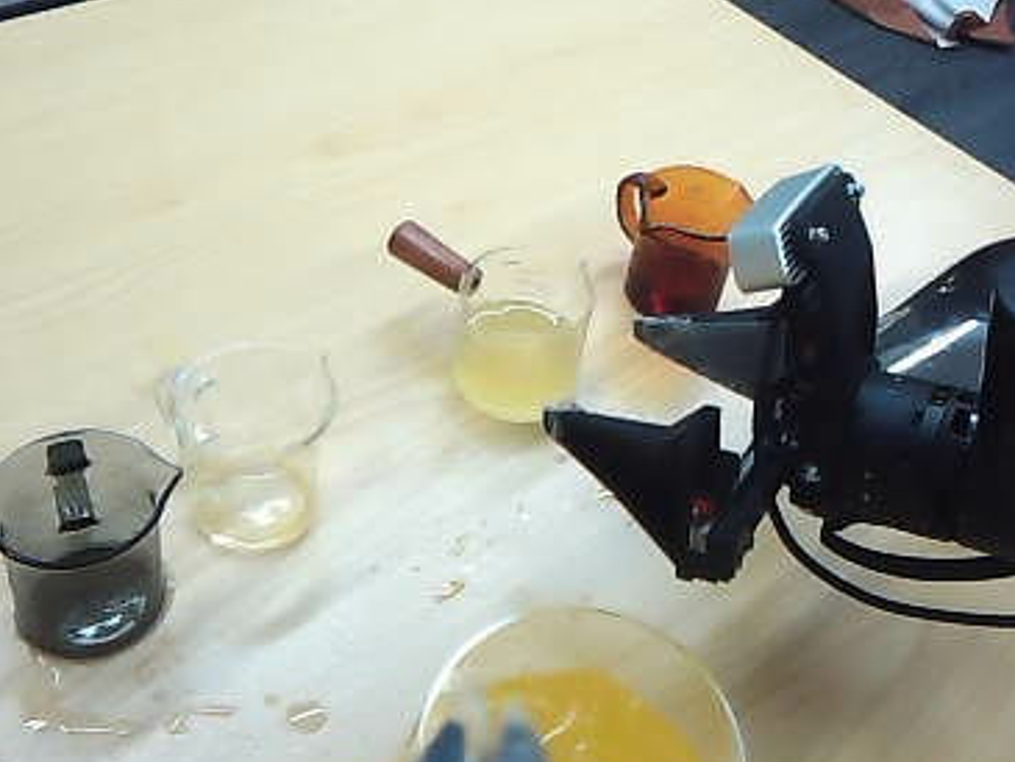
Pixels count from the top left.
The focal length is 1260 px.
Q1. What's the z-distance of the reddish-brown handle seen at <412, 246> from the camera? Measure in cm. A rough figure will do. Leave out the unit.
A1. 58

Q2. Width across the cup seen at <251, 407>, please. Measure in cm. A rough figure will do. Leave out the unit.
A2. 6

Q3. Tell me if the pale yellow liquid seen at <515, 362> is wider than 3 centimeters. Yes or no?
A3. yes

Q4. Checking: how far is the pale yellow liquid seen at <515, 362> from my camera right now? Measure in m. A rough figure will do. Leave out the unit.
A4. 0.56

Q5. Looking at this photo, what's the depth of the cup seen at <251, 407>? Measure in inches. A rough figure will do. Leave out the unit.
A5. 22

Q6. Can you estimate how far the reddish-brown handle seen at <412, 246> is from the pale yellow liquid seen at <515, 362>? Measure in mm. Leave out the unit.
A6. 77

